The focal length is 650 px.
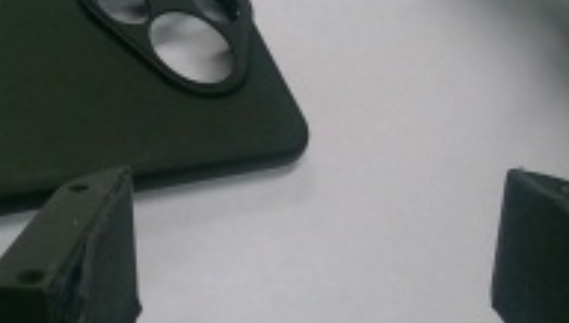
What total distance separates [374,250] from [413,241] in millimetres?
19

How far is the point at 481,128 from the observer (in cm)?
29.0

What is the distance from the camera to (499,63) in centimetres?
32.9

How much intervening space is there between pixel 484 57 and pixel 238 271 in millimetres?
197

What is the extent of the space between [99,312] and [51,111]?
0.10 m

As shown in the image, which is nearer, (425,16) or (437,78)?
(437,78)

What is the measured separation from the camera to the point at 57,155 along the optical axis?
0.534 feet

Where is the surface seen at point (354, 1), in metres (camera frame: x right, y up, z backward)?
(0.030, 0.070, -0.292)

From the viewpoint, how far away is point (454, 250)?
9.36 inches

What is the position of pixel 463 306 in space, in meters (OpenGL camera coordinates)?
(0.062, -0.051, -0.224)

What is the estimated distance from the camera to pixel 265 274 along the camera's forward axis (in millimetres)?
189

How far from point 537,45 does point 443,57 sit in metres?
0.09

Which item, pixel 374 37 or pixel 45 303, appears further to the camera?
pixel 374 37

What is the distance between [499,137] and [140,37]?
172 millimetres

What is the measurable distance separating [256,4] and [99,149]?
0.361 feet

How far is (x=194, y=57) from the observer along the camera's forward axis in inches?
8.61

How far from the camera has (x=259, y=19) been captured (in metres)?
0.25

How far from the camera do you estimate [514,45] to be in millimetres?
348

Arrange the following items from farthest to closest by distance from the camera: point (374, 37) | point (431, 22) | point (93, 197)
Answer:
point (431, 22)
point (374, 37)
point (93, 197)

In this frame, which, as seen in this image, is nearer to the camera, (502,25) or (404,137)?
(404,137)

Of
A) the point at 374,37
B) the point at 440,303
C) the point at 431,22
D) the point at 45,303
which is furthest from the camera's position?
the point at 431,22

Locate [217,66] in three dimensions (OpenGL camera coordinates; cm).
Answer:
(-2.3, 3.2, -21.9)

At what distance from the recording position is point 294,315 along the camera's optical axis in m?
0.19
